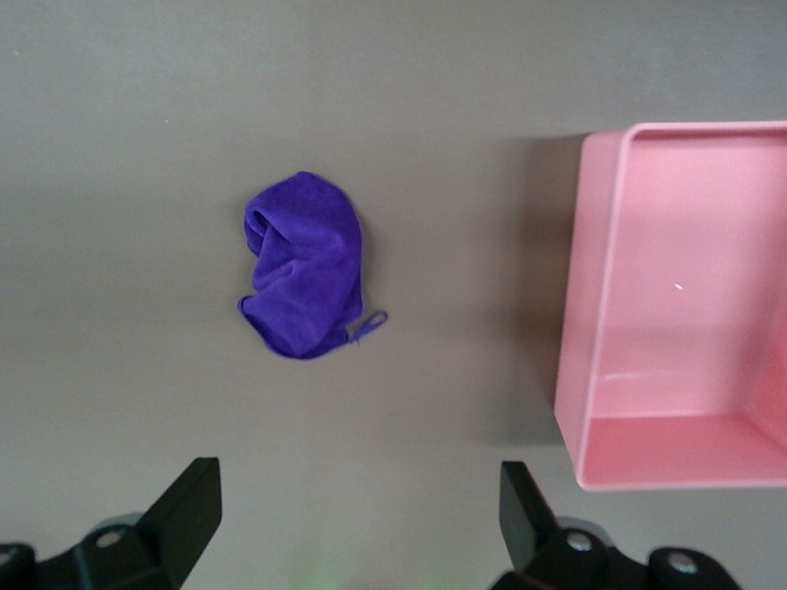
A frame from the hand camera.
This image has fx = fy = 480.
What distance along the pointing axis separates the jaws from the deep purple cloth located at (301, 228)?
Approximately 246mm
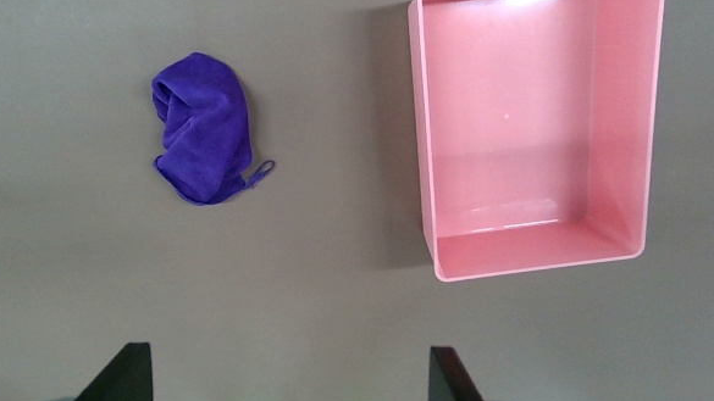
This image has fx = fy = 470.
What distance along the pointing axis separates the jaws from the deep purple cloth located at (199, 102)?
Approximately 372mm
